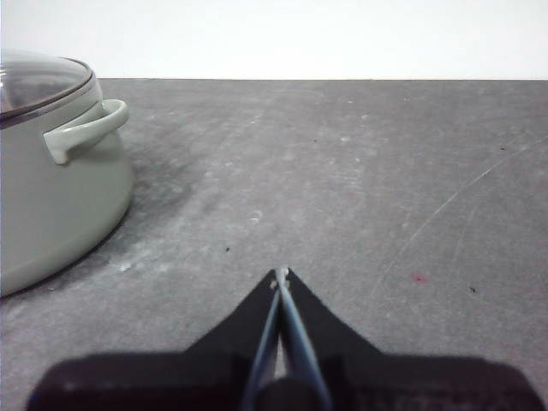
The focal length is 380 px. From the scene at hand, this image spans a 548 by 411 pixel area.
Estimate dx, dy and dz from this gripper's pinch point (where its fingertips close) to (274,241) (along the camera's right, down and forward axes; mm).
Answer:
(-6, 8, 210)

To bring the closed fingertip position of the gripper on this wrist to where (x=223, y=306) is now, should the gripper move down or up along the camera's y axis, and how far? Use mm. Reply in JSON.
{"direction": "down", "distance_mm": 49}

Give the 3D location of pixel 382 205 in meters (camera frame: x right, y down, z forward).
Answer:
(0.099, 0.002, 0.377)

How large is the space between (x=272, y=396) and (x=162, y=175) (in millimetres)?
407

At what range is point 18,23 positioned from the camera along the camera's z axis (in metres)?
0.881

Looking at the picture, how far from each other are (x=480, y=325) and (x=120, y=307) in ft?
0.832

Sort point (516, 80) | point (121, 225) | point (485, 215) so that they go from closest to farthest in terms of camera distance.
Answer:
point (485, 215)
point (121, 225)
point (516, 80)

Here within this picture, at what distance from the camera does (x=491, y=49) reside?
0.654 metres

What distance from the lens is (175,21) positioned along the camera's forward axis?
784 mm

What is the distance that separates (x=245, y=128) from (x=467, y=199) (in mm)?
328

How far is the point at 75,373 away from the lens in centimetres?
5.3

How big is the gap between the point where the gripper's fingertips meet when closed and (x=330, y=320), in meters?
0.043

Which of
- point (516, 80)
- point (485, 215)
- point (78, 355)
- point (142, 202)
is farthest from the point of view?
point (516, 80)

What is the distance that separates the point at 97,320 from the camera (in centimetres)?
28.2

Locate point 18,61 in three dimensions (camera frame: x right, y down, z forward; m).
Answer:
(-0.264, -0.144, 0.388)

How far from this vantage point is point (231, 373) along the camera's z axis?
54 mm

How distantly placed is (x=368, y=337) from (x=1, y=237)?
25.8 cm

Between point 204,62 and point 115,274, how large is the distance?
0.611m

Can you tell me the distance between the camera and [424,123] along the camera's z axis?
53.7 centimetres

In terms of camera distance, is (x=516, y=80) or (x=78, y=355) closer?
(x=78, y=355)

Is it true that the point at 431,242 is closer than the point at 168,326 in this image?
No

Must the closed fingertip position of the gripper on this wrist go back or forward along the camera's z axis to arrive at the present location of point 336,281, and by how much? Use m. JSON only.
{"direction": "forward", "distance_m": 0.163}

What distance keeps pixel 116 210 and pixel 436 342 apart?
10.91 inches

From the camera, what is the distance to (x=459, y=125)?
0.522 metres

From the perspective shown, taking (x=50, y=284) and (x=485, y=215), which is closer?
(x=50, y=284)

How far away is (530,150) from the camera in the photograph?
44.7cm

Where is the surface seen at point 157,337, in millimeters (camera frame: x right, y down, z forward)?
(-85, 91, 265)
